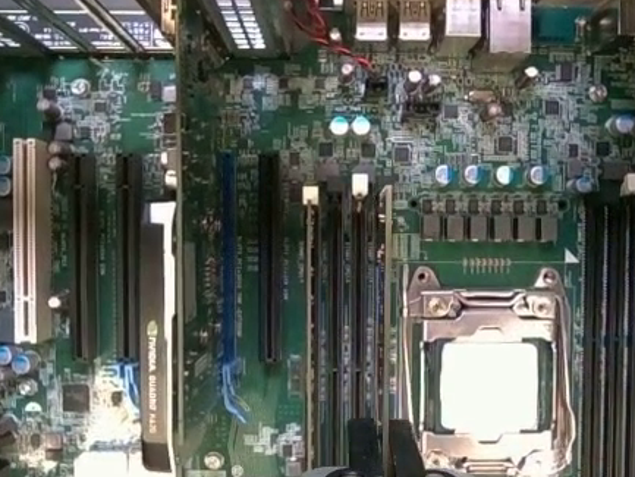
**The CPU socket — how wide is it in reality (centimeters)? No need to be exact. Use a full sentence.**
To fit around the CPU socket, the fingers should spread 7 centimeters.

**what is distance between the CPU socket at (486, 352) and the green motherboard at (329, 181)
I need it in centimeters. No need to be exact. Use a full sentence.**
The CPU socket at (486, 352) and the green motherboard at (329, 181) sit about 10 centimeters from each other.

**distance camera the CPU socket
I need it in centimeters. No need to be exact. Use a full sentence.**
From the lens, the CPU socket is about 25 centimeters away.

